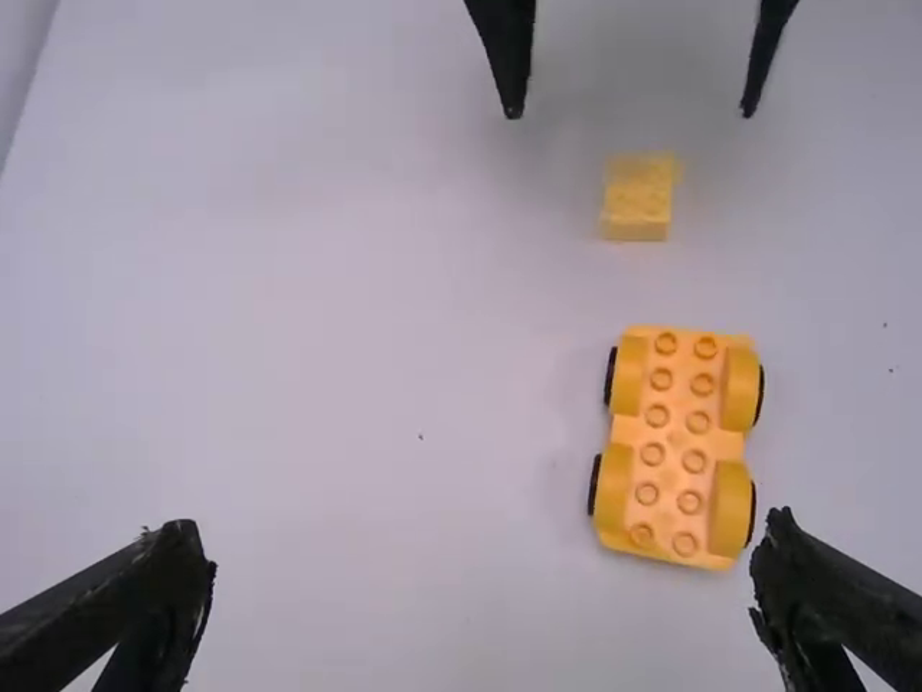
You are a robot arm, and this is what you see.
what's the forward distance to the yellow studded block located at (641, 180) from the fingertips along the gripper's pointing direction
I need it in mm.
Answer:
210
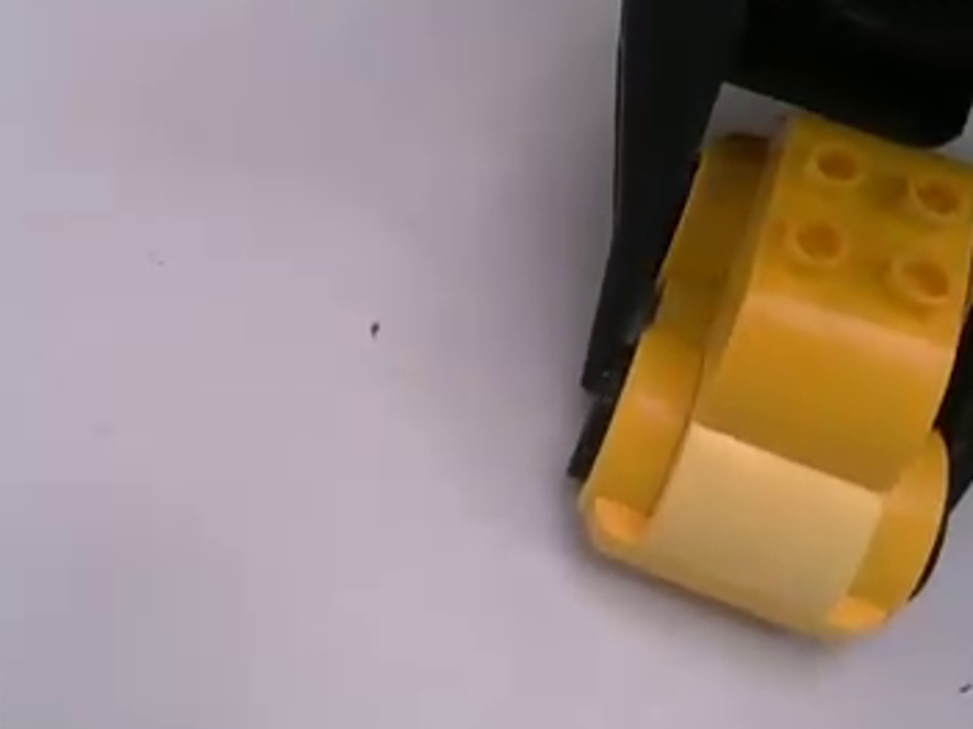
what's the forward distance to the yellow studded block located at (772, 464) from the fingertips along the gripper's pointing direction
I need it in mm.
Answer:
69
